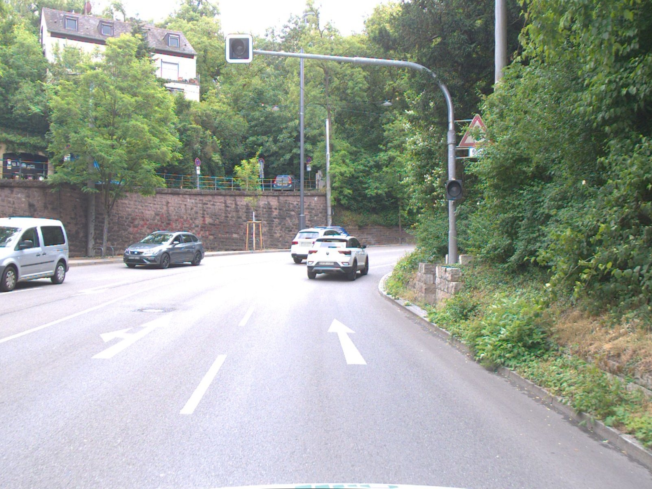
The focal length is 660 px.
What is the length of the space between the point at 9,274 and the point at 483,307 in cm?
1244

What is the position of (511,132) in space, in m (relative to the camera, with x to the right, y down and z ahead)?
(2.96, -1.71, 10.57)

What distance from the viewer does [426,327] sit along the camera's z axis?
41.0 ft

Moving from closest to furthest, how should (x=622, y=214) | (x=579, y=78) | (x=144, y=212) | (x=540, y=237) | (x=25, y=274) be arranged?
(x=622, y=214) < (x=579, y=78) < (x=540, y=237) < (x=25, y=274) < (x=144, y=212)

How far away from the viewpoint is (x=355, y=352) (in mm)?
9432

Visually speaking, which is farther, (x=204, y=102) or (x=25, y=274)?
(x=204, y=102)

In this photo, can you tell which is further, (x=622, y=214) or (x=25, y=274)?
(x=25, y=274)

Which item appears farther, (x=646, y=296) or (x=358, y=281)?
(x=358, y=281)

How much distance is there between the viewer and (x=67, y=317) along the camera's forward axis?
12266 mm

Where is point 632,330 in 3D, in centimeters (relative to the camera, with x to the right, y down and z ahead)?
(316, 84, 686)

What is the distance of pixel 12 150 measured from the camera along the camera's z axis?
4188 cm

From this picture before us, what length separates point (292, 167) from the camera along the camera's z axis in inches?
2472

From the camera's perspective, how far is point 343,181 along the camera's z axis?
52757 mm

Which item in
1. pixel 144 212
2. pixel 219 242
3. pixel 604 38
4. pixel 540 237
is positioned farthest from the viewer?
pixel 219 242

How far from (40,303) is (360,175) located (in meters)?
40.8

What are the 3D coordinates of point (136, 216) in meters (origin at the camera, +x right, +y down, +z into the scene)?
(-10.82, -1.52, 37.30)

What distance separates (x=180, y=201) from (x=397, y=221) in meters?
20.6

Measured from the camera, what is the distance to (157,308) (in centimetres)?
1440

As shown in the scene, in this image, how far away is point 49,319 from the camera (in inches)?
471

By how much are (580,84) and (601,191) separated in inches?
49.2

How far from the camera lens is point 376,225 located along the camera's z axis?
53631 millimetres

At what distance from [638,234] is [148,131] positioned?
26368 millimetres

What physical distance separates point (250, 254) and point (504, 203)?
2746 centimetres
